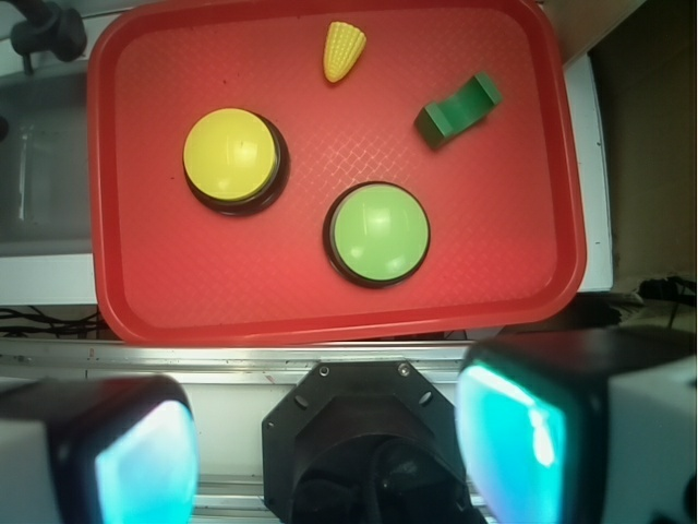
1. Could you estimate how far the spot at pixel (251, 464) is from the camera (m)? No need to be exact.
Approximately 0.29 metres.
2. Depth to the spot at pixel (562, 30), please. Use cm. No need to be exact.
Approximately 30 centimetres.
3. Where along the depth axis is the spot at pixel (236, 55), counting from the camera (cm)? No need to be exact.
Approximately 30 centimetres.
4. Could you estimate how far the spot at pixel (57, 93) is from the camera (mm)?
Approximately 308 millimetres.
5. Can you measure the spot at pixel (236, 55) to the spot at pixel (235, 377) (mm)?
Approximately 275 millimetres.
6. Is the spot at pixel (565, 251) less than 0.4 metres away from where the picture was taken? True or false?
True.
